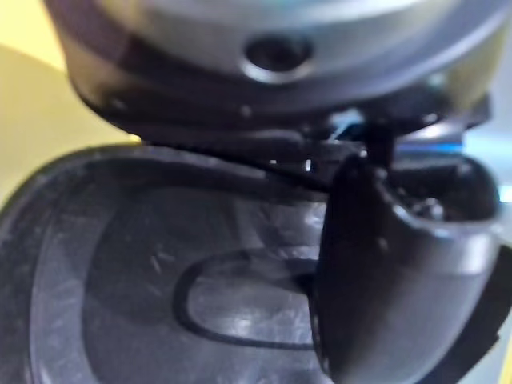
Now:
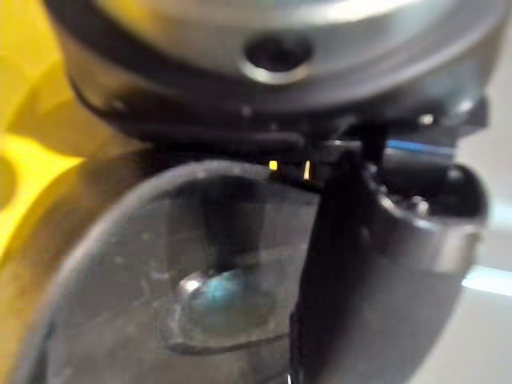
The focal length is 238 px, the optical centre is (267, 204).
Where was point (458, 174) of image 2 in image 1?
on the gripper
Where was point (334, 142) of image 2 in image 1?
on the gripper
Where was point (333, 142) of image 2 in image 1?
on the gripper
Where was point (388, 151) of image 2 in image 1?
moved
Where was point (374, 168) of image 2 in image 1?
on the gripper
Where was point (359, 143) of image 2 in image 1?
on the gripper
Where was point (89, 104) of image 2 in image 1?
on the gripper
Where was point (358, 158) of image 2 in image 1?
on the gripper
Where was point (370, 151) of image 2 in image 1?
on the gripper
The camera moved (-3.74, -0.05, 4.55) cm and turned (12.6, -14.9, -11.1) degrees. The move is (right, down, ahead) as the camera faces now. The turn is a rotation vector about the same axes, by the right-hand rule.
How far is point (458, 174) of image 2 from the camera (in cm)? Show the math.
In image 1: it moves with the camera, so can't triangulate
Depth: about 4.8 cm
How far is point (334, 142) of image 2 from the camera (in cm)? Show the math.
In image 1: it moves with the camera, so can't triangulate
Depth: about 6.2 cm
